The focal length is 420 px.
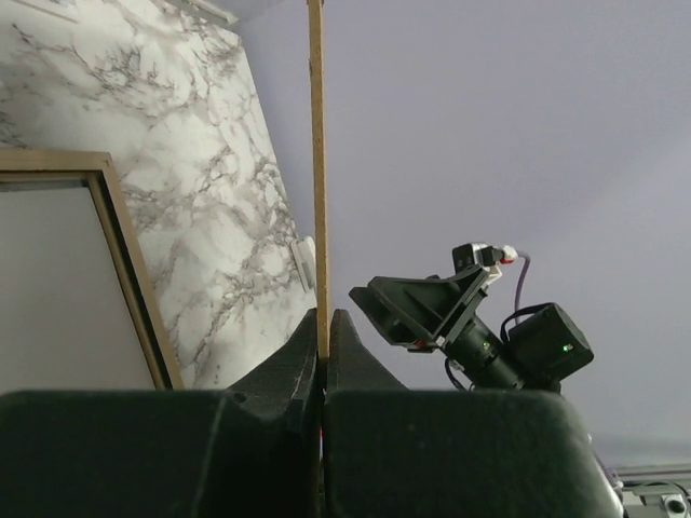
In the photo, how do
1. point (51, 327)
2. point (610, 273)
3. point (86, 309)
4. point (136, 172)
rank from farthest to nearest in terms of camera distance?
point (610, 273) > point (136, 172) > point (86, 309) > point (51, 327)

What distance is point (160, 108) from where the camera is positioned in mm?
474

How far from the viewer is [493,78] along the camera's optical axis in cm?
71.2

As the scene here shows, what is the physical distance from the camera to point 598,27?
0.66 meters

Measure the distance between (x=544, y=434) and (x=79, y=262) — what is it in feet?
1.22

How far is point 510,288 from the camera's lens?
799 mm

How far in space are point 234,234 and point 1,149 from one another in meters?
0.33

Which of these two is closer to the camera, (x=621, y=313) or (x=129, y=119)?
(x=129, y=119)

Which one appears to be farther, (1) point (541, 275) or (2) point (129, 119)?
(1) point (541, 275)

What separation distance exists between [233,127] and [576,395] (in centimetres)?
82.3

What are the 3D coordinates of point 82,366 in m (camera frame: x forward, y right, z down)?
(0.316, -0.201, 0.077)

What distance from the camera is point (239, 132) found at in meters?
0.66

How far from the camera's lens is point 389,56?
0.73 m

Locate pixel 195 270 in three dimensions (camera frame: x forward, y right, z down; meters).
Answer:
(0.485, -0.176, 0.007)

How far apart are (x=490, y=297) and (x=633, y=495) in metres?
0.52

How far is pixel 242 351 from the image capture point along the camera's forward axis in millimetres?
550

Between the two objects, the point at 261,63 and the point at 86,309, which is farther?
the point at 261,63

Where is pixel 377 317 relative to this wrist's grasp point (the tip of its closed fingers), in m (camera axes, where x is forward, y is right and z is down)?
(0.320, 0.038, 0.040)

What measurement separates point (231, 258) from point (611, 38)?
67.7 centimetres

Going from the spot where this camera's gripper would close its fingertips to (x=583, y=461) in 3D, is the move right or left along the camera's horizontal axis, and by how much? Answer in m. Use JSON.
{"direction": "right", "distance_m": 0.025}

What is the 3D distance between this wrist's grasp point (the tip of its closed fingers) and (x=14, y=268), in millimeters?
255

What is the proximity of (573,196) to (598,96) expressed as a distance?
166 millimetres

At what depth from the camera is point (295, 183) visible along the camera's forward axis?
82.4 cm

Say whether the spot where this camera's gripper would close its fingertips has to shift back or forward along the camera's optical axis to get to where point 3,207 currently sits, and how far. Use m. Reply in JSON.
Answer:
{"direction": "forward", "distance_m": 0.133}

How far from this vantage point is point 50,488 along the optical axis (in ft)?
0.10

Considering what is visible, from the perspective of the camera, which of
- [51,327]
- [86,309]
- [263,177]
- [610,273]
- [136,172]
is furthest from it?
[610,273]

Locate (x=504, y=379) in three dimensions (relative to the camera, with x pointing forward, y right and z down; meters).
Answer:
(0.448, 0.165, 0.122)
